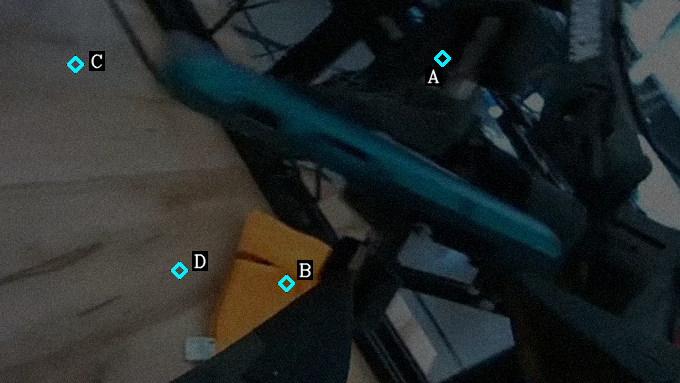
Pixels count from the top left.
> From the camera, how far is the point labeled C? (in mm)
497
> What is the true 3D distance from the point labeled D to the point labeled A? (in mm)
299
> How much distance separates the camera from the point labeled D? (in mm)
428
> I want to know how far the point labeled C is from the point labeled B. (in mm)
304
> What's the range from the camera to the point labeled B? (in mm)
520
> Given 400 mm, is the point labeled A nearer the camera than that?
Yes.
